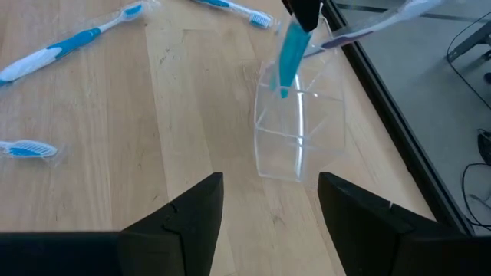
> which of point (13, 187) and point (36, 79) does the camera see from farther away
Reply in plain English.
Point (36, 79) is further.
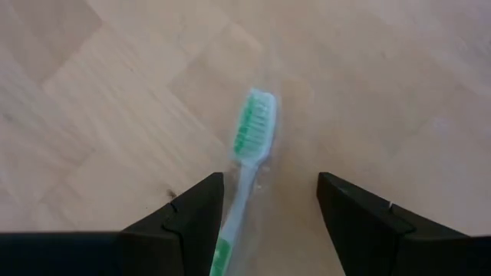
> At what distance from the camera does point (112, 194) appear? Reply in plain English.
Around 117 mm.
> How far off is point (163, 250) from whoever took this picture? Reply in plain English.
Estimated at 48 mm.
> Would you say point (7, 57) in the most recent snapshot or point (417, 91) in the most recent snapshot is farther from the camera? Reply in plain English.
Point (7, 57) in the most recent snapshot, by depth.
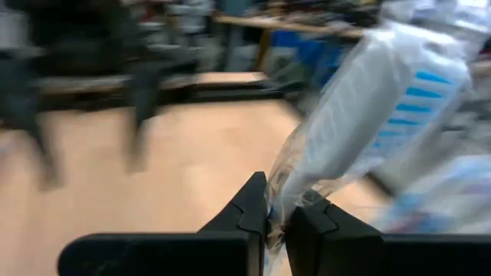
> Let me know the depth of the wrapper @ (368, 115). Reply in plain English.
About 60 mm.
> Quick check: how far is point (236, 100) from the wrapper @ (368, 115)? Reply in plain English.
The distance is about 564 mm.
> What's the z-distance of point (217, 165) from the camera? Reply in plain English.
I'd estimate 413 mm.
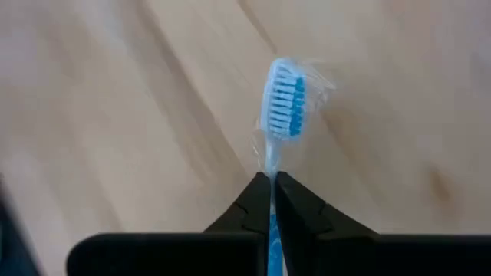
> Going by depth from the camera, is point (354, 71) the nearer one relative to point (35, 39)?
Yes
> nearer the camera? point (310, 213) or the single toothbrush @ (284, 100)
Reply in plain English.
Point (310, 213) is closer.
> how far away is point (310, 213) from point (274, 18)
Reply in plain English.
They're about 93 mm apart.
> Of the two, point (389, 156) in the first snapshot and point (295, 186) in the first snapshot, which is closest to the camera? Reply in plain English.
Point (295, 186) in the first snapshot is nearer the lens.
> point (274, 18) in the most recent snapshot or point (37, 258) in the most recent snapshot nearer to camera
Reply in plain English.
Closer: point (274, 18) in the most recent snapshot
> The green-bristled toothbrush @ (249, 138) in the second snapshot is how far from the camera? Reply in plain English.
It's about 114 mm away.
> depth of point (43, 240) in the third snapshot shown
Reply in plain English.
Somewhere near 267 mm.
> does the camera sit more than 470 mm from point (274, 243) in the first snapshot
No
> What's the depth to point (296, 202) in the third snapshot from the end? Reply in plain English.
Approximately 109 mm.
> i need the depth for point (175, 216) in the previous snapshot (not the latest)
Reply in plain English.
It's 320 mm away.
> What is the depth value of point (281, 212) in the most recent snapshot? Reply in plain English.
88 mm or so.
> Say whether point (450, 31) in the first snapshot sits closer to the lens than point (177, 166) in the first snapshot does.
No
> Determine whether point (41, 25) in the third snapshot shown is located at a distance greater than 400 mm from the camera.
No
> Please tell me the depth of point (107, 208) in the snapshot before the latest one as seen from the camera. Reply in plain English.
311 mm from the camera.
